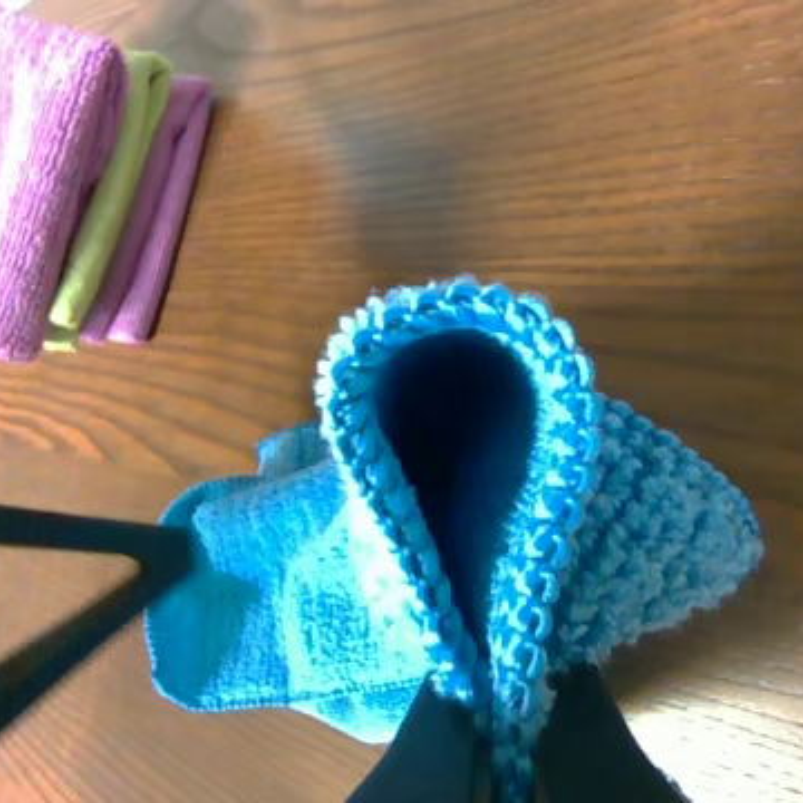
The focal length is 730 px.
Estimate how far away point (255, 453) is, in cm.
31.3
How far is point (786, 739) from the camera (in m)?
0.176
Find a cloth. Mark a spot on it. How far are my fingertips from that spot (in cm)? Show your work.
Where the fingertips would meet: at (500, 663), depth ≈ 9.5 cm
Cloth: at (119, 322), depth ≈ 36.9 cm
Ahead = object depth − fingertip depth = 36.9 − 9.5 = 27.4 cm
Right of the fingertips ≈ -19.6 cm
Down from the fingertips ≈ -7.4 cm
Straight-line distance = √(ahead² + right² + down²) = √(27.4² + (-19.6)² + (-7.4)²) = 34.5 cm
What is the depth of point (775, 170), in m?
0.199
